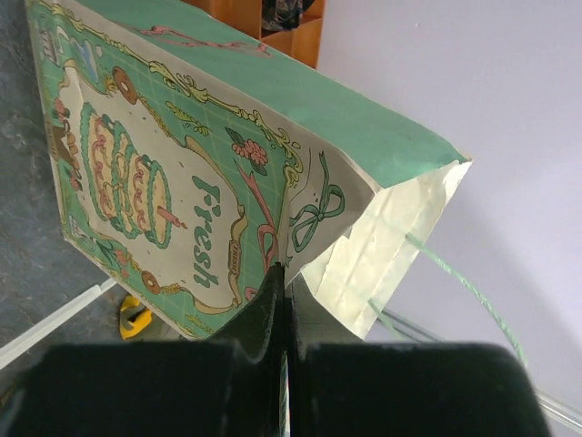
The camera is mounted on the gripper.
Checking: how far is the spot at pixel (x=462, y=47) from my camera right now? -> Roughly 50 centimeters.
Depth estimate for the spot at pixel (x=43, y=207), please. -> Roughly 35 centimeters.
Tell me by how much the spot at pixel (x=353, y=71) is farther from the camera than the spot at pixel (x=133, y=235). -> Roughly 35 centimeters.
